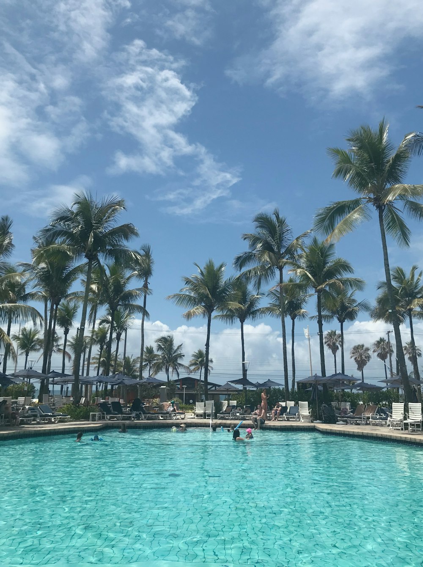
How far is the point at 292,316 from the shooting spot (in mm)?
36719

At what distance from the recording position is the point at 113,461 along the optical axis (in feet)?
40.3

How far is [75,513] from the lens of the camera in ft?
24.4

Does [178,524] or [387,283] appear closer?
[178,524]

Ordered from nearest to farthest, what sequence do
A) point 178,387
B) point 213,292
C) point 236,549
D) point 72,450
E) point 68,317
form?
point 236,549 → point 72,450 → point 213,292 → point 68,317 → point 178,387

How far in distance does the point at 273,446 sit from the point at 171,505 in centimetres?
807

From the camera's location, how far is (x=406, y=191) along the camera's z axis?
16734mm

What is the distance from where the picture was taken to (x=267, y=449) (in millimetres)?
14719

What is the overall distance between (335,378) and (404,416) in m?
5.70

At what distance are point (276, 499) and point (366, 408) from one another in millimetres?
14524

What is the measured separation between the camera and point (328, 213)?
65.4 ft

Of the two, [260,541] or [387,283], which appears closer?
[260,541]

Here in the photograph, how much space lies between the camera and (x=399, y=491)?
29.6 ft

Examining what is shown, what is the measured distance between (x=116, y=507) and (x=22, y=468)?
4.43 m

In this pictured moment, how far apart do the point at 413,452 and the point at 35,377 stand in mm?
19034

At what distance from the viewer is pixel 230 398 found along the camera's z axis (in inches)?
1182

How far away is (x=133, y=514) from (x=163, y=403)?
21.1 meters

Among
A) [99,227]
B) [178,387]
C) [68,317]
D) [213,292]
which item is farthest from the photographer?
[178,387]

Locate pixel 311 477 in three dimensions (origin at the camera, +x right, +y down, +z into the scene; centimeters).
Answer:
(236, 458, 1047)

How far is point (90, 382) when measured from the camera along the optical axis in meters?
23.8

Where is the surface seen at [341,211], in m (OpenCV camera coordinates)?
(5.86, -3.22, 19.91)

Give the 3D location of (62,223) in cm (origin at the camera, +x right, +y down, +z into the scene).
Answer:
(-754, -303, 2245)
